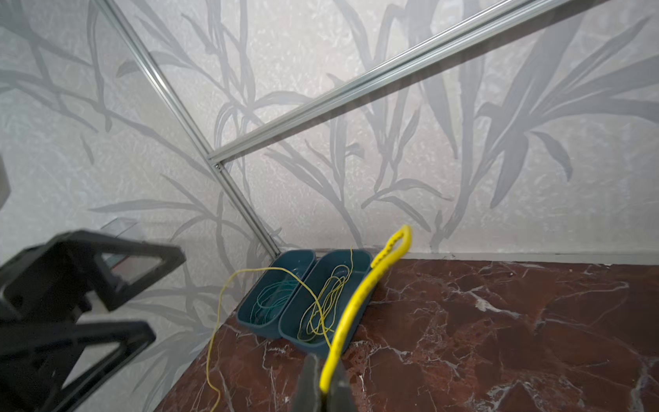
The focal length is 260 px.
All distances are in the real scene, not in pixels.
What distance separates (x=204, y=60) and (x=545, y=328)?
2.795 ft

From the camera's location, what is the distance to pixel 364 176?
2.054ft

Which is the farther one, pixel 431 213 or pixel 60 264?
pixel 431 213

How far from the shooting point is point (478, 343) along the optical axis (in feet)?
1.380

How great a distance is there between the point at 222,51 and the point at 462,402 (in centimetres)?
77.6

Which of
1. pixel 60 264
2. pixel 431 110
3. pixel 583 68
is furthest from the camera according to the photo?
pixel 431 110

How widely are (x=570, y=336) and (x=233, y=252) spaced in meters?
0.851

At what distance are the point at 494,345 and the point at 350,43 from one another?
519 mm

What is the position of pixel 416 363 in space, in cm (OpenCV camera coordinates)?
(14.3, 24.5, 43.8)

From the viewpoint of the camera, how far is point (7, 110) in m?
0.546

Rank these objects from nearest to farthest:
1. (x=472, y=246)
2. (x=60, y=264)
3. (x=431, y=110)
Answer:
(x=60, y=264), (x=431, y=110), (x=472, y=246)

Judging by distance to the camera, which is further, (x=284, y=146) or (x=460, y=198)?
(x=284, y=146)

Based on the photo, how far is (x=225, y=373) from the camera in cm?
61.5

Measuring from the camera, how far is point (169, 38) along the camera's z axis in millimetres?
672

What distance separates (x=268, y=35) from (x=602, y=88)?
21.36 inches

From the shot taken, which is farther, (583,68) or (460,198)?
(460,198)

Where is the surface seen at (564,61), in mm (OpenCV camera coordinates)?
(307, -177, 366)

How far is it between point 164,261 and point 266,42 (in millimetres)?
497

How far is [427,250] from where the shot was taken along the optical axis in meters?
0.654

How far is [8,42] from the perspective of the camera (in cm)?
55.9

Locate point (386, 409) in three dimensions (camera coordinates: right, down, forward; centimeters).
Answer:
(8.7, 29.4, 40.3)

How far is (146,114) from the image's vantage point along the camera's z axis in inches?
29.37

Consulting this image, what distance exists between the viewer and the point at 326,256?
0.692 metres
